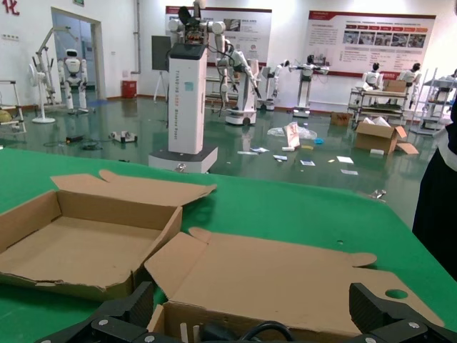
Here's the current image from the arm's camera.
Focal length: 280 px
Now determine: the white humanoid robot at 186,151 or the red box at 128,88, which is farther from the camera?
The red box.
